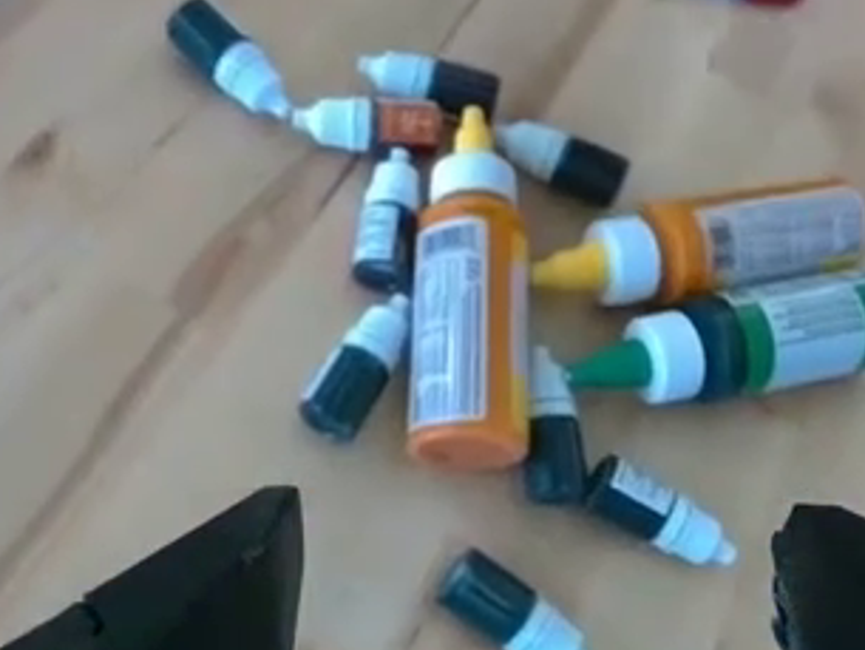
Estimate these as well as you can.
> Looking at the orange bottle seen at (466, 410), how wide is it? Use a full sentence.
The span of the orange bottle seen at (466, 410) from edge to edge is 3.2 centimetres.
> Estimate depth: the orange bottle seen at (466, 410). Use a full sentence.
The estimated depth of the orange bottle seen at (466, 410) from the camera is 24.7 centimetres.
